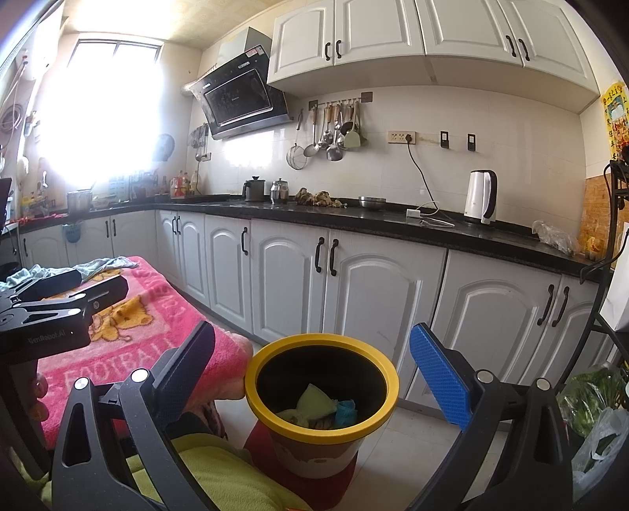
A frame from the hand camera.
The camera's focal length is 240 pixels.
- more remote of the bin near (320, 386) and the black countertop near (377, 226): the black countertop
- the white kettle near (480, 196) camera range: 79.1 centimeters
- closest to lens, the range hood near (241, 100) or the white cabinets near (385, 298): the white cabinets
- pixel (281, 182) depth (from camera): 130.9 centimeters
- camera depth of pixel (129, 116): 155.8 centimeters
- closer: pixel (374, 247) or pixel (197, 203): pixel (374, 247)
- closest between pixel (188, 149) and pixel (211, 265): pixel (211, 265)
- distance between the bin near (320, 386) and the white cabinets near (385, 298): 35.9 centimeters
